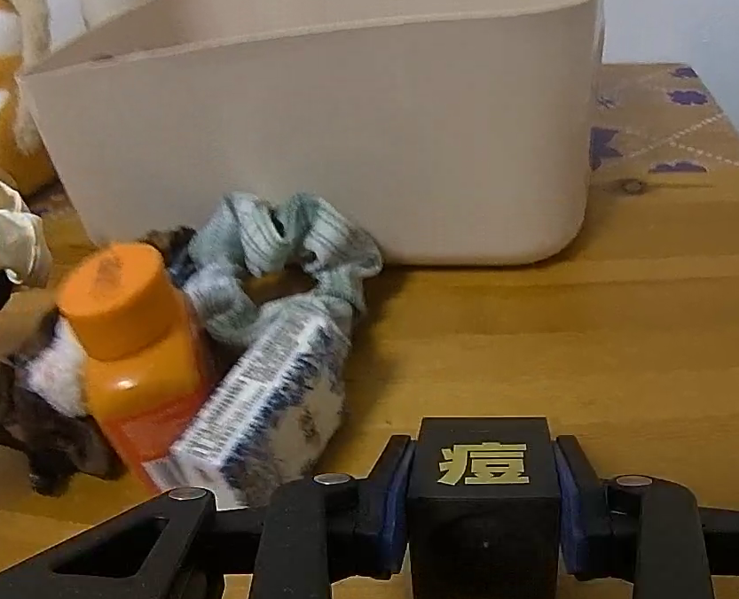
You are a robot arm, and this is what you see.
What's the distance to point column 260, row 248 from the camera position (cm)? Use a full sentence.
The depth at point column 260, row 248 is 25.0 cm.
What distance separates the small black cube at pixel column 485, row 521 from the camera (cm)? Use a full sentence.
The small black cube at pixel column 485, row 521 has a depth from the camera of 11.1 cm.
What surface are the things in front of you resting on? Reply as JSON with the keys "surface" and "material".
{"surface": "table", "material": "wood"}
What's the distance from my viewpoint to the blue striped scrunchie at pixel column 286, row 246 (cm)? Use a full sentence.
The blue striped scrunchie at pixel column 286, row 246 sits 25.0 cm from the camera.
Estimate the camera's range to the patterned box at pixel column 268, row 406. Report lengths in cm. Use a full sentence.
The distance between the lens and the patterned box at pixel column 268, row 406 is 18.8 cm.
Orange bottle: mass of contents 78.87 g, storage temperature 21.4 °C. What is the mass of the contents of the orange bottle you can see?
The contents of the orange bottle have a mass of 78.87 g.
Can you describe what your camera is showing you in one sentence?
A black gripper holds a small black box with a gold character on it, in front of a wooden surface with a beige bin, an orange bottle, a patterned box and some scrunchies.
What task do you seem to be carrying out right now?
Gripping a small black box
